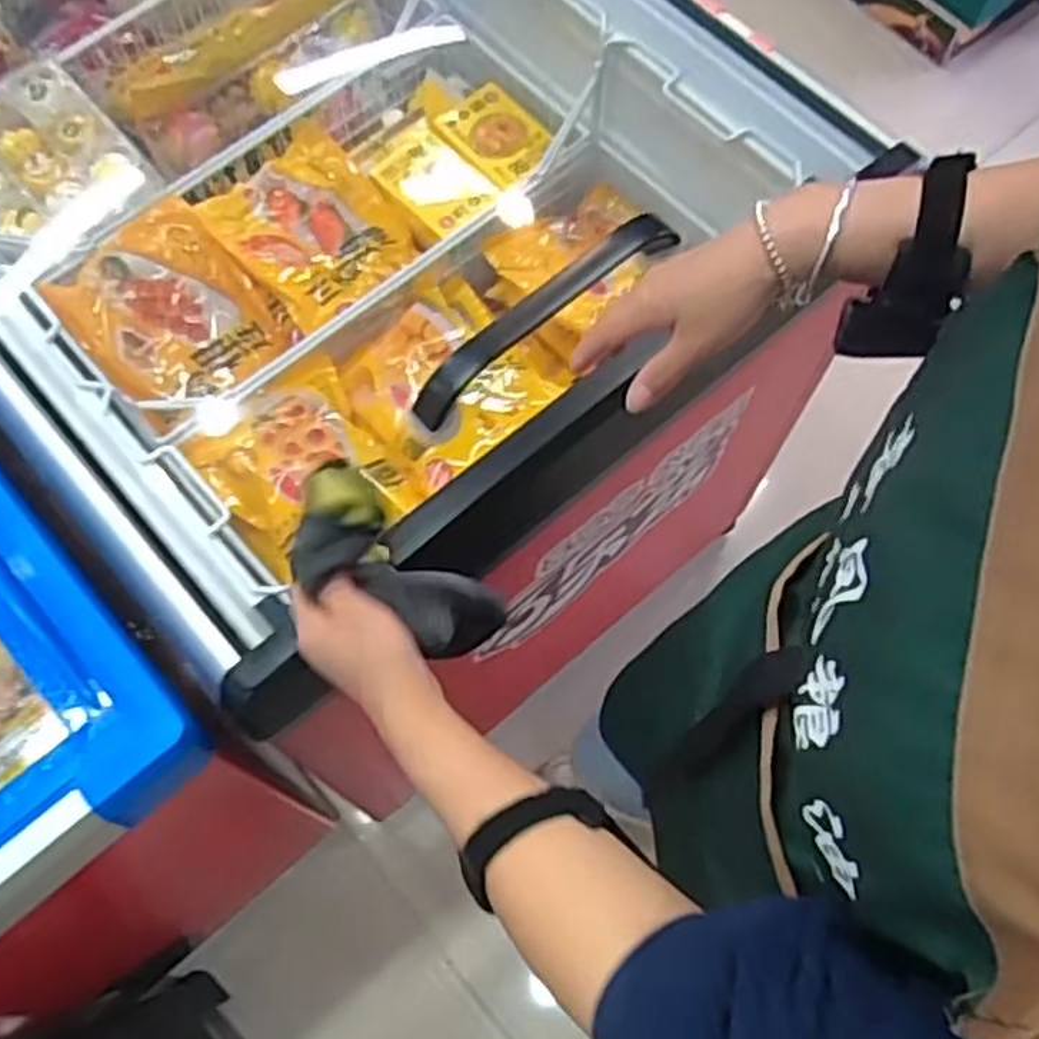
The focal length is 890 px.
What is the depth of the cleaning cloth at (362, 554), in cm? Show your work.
Opposite edges: (305, 482), (483, 644)
Physical size ≈ 17.2 cm
Size in the image = √((483 − 305)² + (644 − 482)²) = 241 px
Distance from the camera = focal length × physical size / size in the image = 890 × 17.2 / 241 = 63.5 cm
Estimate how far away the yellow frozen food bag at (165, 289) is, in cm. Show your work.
Opposite edges: (112, 234), (227, 389)
Physical size ≈ 21.8 cm
Size in the image = √((227 − 112)² + (389 − 234)²) = 193 px
Distance from the camera = focal length × physical size / size in the image = 890 × 21.8 / 193 = 100.5 cm
